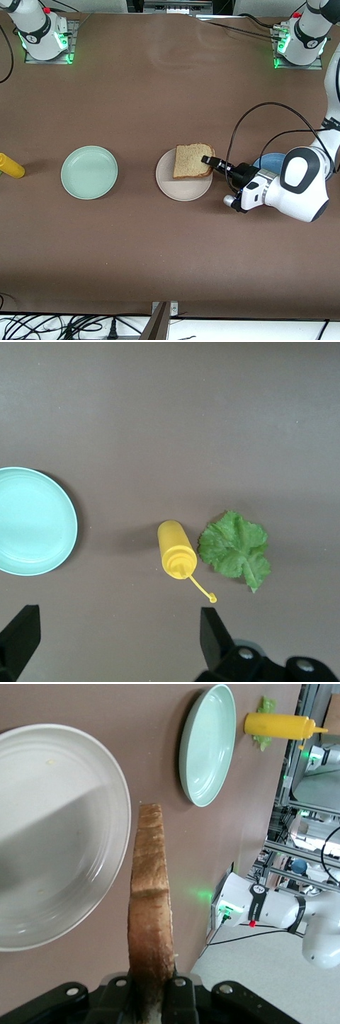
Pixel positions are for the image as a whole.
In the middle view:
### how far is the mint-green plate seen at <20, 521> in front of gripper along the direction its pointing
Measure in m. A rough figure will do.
0.33 m.

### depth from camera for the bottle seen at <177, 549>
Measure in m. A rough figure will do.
Roughly 0.37 m.

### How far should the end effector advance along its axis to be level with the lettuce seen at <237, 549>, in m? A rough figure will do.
0.33 m more.

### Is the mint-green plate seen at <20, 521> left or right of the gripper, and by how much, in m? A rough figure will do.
About 0.20 m to the left.

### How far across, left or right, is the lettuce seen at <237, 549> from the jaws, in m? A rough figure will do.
0.19 m to the right, roughly.

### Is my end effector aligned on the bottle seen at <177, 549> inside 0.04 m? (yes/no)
No

